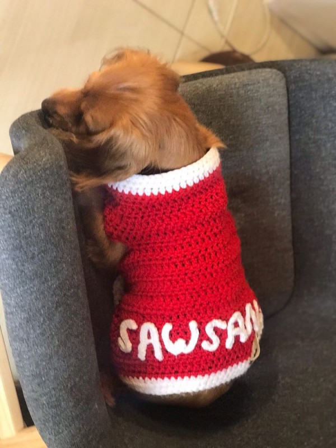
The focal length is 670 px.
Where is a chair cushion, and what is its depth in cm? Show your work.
Location: (255, 171)
Endpoints: (236, 74), (280, 307)
Size in the image = sqrt((280 - 236)**2 + (307 - 74)**2) = 237 px
True size ~ 35.0 cm
Distance = focal length * true size / size in the image = 670 * 35.0 / 237 = 98.9 cm
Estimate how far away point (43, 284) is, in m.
0.675
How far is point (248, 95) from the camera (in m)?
0.955
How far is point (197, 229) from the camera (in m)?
0.810
